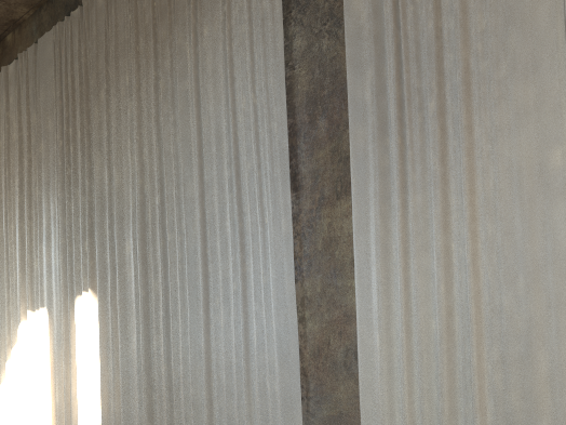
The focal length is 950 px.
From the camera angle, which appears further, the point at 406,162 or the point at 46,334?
the point at 46,334

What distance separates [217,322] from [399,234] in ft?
9.98

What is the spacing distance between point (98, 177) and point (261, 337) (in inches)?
173

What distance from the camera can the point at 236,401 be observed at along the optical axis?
35.4 feet

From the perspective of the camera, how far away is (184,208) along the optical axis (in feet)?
39.8

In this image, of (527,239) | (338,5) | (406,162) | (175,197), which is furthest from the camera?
(175,197)

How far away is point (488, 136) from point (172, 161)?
16.4 feet

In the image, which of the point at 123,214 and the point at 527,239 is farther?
the point at 123,214

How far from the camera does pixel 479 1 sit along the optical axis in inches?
357

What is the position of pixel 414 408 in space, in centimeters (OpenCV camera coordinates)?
(124, 182, 879)

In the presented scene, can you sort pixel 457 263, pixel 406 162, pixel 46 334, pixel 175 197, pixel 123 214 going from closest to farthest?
pixel 457 263 < pixel 406 162 < pixel 175 197 < pixel 123 214 < pixel 46 334

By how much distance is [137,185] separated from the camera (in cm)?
1297

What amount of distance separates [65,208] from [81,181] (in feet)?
2.04

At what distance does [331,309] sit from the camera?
1012cm

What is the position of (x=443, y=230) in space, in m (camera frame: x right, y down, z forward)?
(1.47, 0.17, 8.87)

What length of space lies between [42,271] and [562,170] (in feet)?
30.3

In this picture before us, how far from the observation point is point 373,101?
9863 millimetres

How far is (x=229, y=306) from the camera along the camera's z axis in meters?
11.2

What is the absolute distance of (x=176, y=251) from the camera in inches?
481

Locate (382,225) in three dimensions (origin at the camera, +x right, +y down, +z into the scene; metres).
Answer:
(0.98, 0.13, 9.50)

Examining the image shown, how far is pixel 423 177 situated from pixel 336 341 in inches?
77.3

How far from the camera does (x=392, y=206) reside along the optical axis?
9.55 m

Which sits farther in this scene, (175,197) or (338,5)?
(175,197)
